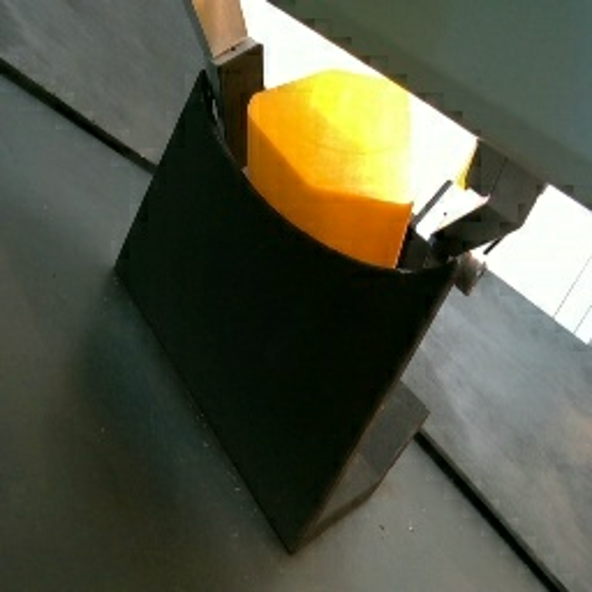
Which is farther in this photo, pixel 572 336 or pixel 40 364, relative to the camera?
pixel 572 336

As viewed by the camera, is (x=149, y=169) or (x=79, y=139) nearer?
(x=79, y=139)

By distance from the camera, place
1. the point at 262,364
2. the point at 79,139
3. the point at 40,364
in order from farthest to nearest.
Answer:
the point at 79,139 > the point at 262,364 > the point at 40,364

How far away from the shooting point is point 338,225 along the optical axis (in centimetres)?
11.3

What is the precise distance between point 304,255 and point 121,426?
6.3 cm

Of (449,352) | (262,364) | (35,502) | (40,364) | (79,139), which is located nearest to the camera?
(35,502)

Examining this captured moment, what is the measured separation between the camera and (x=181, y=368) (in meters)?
0.13

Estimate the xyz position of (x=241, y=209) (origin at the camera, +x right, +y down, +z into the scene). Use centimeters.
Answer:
(-1.7, -2.4, 12.8)

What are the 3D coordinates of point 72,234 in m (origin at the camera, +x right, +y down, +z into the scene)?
(-0.094, -0.021, 0.156)

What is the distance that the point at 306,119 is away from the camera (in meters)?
0.13

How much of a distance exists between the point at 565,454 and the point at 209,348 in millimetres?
311

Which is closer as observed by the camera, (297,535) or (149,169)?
(297,535)

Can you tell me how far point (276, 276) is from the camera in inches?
4.59

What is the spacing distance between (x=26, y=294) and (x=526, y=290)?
53.6 centimetres

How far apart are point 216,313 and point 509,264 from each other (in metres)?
0.49

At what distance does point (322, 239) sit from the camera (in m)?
0.12

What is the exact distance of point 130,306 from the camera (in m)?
0.14

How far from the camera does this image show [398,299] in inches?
3.81

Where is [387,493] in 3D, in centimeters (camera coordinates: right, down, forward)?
(4.8, 7.2, 17.7)

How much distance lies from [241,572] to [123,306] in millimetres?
90

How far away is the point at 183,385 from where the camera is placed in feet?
0.42

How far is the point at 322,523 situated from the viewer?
0.12m

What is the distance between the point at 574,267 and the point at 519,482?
286 mm
